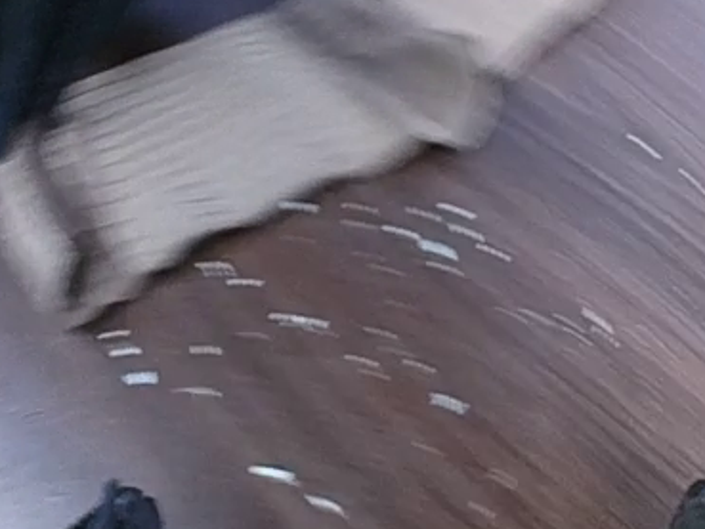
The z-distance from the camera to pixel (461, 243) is 7.2 inches.
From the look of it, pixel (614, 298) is 6.9 inches from the camera.
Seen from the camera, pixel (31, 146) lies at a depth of 6.9 inches.
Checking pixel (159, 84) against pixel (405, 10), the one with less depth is pixel (159, 84).
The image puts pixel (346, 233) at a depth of 7.1 inches.
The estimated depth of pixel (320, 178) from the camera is 7.4 inches.
